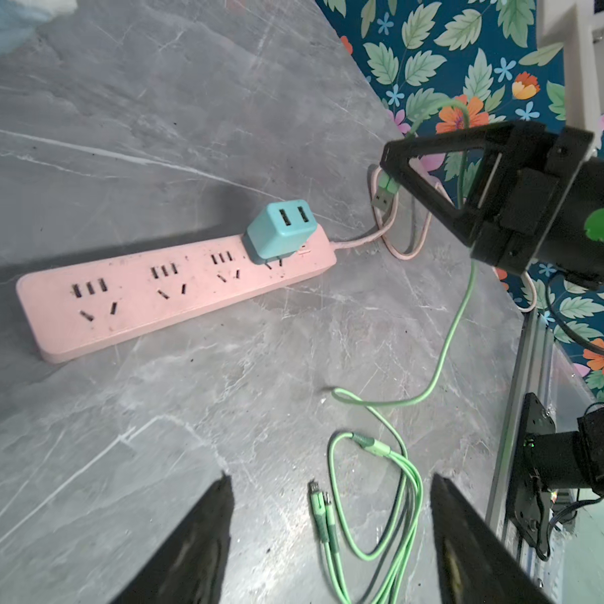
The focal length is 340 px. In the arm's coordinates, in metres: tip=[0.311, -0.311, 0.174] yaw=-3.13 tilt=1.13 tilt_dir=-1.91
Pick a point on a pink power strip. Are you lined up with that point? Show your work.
Pink power strip: at (90, 305)
Where the gripper would land, going straight down: (183, 510)
Gap right in the image ≈ -0.080 m
Gap up in the image ≈ 0.092 m
Image right, in the arm's axes = (cos(yaw), sin(yaw)) = (cos(-3.13), sin(-3.13)) = (-1.000, -0.012)
Image up, in the arm's axes = (-sin(yaw), cos(yaw)) = (0.012, -1.000)
Move = gap right × image right + gap up × image up = -0.080 × (-1.000, -0.012) + 0.092 × (0.012, -1.000) = (0.081, -0.091) m
Target = tip + move = (0.311, -0.311) + (0.081, -0.091) = (0.392, -0.402) m
Length of the move = √(0.081² + (-0.091)²) = 0.122 m
Lined up (within 0.02 m)? 0.122 ≥ 0.02, so no
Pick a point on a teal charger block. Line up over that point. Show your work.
Teal charger block: at (285, 225)
Where the gripper would land, going straight down: (183, 510)
Gap right in the image ≈ 0.011 m
Gap up in the image ≈ 0.163 m
Image right, in the arm's axes = (cos(yaw), sin(yaw)) = (cos(-3.13), sin(-3.13)) = (-1.000, -0.012)
Image up, in the arm's axes = (-sin(yaw), cos(yaw)) = (0.012, -1.000)
Move = gap right × image right + gap up × image up = 0.011 × (-1.000, -0.012) + 0.163 × (0.012, -1.000) = (-0.009, -0.163) m
Target = tip + move = (0.311, -0.311) + (-0.009, -0.163) = (0.302, -0.474) m
Length of the move = √((-0.009)² + (-0.163)²) = 0.163 m
Already lined up (within 0.02 m)? 0.163 ≥ 0.02, so no
